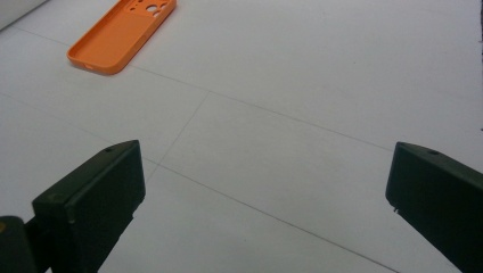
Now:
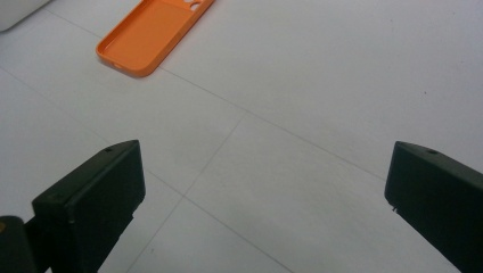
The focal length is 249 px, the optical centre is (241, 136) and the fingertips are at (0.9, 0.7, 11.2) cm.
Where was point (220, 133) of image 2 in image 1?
[187, 111]
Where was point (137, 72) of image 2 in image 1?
[107, 69]
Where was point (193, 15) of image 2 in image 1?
[155, 20]
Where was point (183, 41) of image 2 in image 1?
[149, 41]
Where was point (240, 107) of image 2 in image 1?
[204, 89]
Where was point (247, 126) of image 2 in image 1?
[211, 103]
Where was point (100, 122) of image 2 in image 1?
[76, 115]
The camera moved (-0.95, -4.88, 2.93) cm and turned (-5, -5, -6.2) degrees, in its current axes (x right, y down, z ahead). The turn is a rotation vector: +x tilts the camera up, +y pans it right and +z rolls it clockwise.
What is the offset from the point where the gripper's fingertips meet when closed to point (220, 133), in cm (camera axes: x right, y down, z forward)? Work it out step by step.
Match in image 1: (187, 111)
Lens distortion: small
With the camera's turn undone = (187, 111) rotated by (5, 5, 6.2) degrees = (213, 85)
Shift in y = 85 - 133 = -48 px
Pixels from centre = 85 - 136 = -51 px
Depth = (focal length · move down - pixels from centre · move ahead) / shift = (249 · (-4.88) - (-51) · 2.93) / (-48) = (-1215.12 - (-149.43)) / (-48) = -1065.69 / (-48) = 22.2 cm
Right of the camera = (x - centre x) · depth / focal length = (220 - 241) · 22.2 / 249 = -1.9 cm
Down from the camera = (y - centre y) · depth / focal length = (133 - 136) · 22.2 / 249 = -0.3 cm
From the fingertips = (right, down, depth) - fingertips = (-1.9, -0.3, 22.2) - (0.9, 0.7, 11.2) = (-2.8, -1.0, 11.0) cm
Would closing now pinch that exact spot? no
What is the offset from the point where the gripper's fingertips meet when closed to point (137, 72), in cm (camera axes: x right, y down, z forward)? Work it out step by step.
Match in image 1: (107, 69)
Lens distortion: small
With the camera's turn undone = (107, 69) rotated by (5, 5, 6.2) degrees = (139, 35)
Shift in y = 35 - 72 = -37 px
Pixels from centre = 35 - 136 = -101 px
Depth = (focal length · move down - pixels from centre · move ahead) / shift = (249 · (-4.88) - (-101) · 2.93) / (-37) = (-1215.12 - (-295.93)) / (-37) = -919.19 / (-37) = 24.8 cm
Right of the camera = (x - centre x) · depth / focal length = (137 - 241) · 24.8 / 249 = -10.4 cm
Down from the camera = (y - centre y) · depth / focal length = (72 - 136) · 24.8 / 249 = -6.4 cm
From the fingertips = (right, down, depth) - fingertips = (-10.4, -6.4, 24.8) - (0.9, 0.7, 11.2) = (-11.3, -7.1, 13.6) cm
Would closing now pinch that exact spot? no
